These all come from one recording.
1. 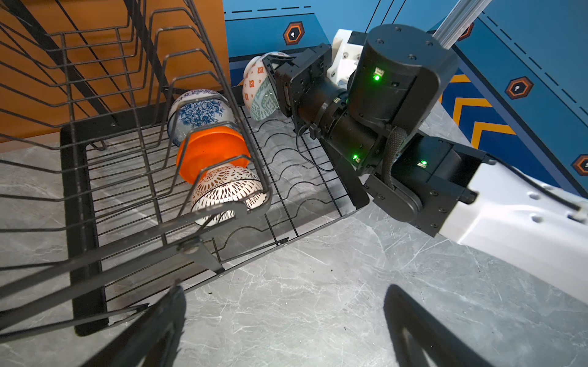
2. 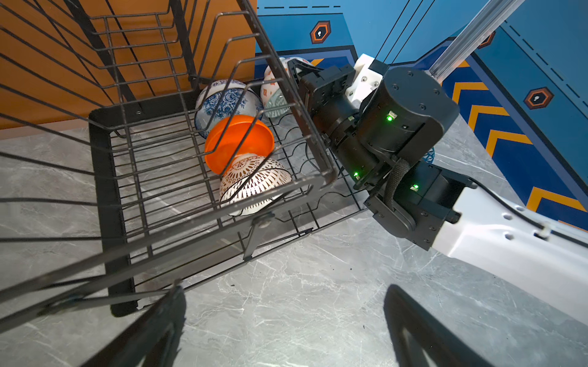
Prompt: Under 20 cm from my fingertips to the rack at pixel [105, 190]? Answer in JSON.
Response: {"estimate": false}

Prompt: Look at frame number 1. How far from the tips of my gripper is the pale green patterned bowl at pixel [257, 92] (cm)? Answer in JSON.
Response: {"estimate_cm": 28.5}

